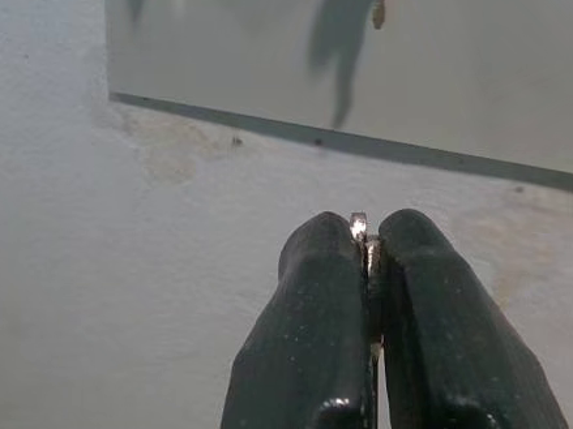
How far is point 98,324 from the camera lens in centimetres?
47.0

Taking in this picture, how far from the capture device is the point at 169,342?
1.478 ft

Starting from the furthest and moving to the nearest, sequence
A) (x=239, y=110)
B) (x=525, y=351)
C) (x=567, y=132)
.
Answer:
(x=239, y=110), (x=567, y=132), (x=525, y=351)

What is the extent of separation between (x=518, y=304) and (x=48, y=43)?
36.7 cm

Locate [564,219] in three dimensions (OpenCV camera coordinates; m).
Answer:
(0.163, 0.003, 0.299)

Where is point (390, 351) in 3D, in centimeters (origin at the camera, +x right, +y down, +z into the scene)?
(1.5, 1.9, 7.4)

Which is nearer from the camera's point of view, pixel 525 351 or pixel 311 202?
pixel 525 351

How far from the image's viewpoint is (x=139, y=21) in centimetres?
34.8

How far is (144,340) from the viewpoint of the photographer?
1.507 feet

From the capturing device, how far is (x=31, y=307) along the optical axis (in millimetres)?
490

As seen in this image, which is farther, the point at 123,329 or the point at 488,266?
the point at 123,329

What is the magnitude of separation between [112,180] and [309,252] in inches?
13.96

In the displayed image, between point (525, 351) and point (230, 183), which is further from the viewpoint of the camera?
point (230, 183)

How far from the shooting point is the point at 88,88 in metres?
0.38

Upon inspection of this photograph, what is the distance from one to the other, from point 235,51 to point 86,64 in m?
0.12

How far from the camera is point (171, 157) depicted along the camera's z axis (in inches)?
14.98

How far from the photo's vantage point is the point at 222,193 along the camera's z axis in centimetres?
37.8

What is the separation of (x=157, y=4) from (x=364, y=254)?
0.30 metres

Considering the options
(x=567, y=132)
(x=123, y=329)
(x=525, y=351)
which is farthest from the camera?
(x=123, y=329)

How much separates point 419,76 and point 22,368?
463 mm

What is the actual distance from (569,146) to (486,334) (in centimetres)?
26.0

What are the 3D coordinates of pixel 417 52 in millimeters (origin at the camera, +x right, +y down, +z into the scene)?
(73, -90, 289)

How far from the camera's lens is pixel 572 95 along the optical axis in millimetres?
270
